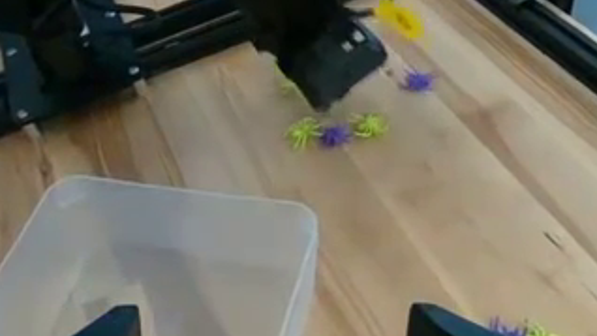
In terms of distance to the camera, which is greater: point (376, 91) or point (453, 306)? Point (376, 91).
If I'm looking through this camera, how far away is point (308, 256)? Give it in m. 0.343 m.
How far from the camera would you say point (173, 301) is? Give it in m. 0.399 m.
